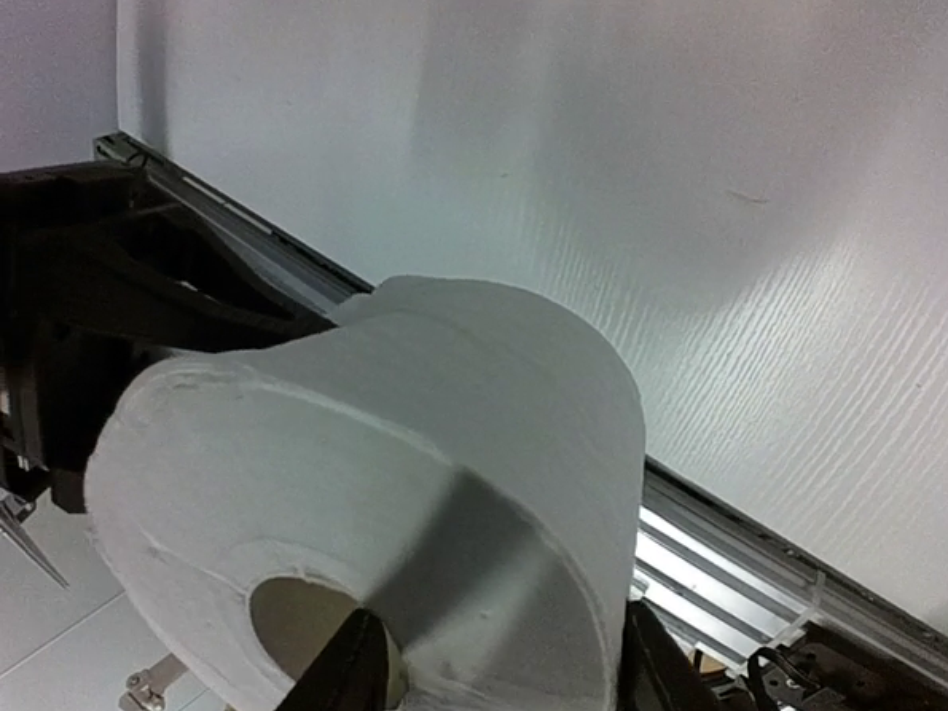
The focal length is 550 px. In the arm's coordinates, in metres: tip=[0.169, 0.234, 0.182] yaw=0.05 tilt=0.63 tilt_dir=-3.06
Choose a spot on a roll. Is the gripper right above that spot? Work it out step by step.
Roll: at (399, 434)
Spot straight below the gripper: (495, 634)
Offset right in the picture ≈ -0.009 m
Offset up in the picture ≈ 0.047 m
Picture right, in the arm's axes = (cos(yaw), sin(yaw)) = (cos(0.05), sin(0.05)) = (0.999, 0.050)
Picture up, in the arm's axes = (-sin(yaw), cos(yaw)) = (-0.050, 0.999)
Move = offset right × picture right + offset up × picture up = -0.009 × (0.999, 0.050) + 0.047 × (-0.050, 0.999) = (-0.011, 0.047) m
Target = tip + move = (0.169, 0.234) + (-0.011, 0.047) = (0.158, 0.281) m
Distance to move = √((-0.011)² + 0.047²) = 0.048 m
Lined up (within 0.02 m)? 0.048 ≥ 0.02, so no
